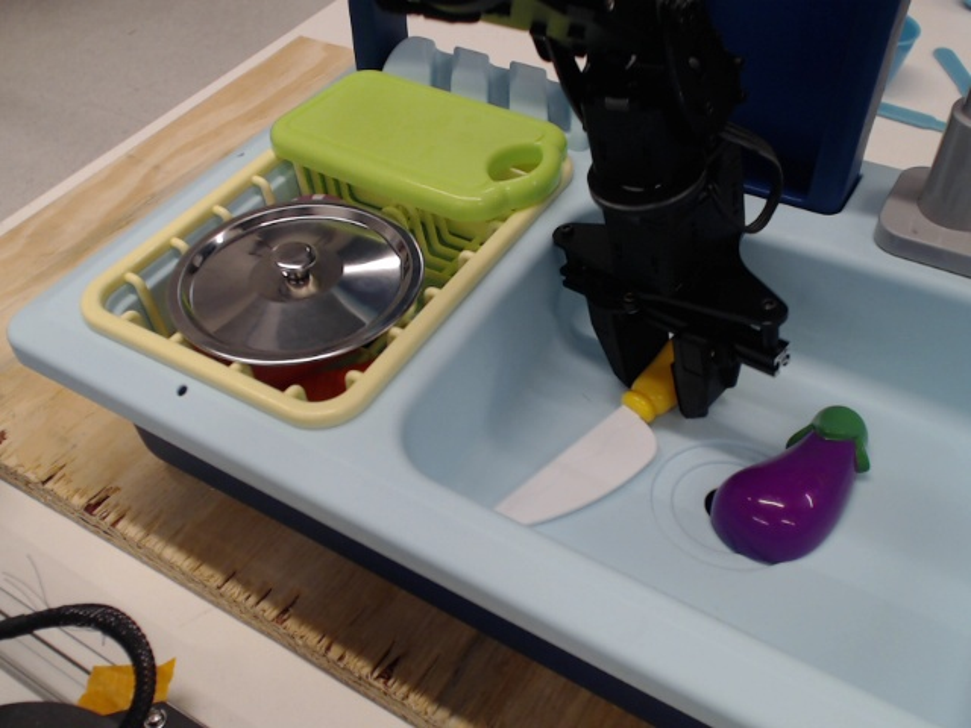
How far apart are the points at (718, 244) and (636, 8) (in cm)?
11.4
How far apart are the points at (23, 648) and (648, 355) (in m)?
0.257
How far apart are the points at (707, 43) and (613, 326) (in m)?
0.124
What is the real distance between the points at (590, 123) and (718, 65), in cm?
4.3
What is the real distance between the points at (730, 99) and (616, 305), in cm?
9.3
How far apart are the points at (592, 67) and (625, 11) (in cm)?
5.9
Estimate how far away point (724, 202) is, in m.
0.332
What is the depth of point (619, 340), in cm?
37.6
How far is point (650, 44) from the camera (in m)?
0.263
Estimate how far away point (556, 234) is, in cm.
37.4
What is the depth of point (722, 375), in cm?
37.3
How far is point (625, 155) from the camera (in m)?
0.300
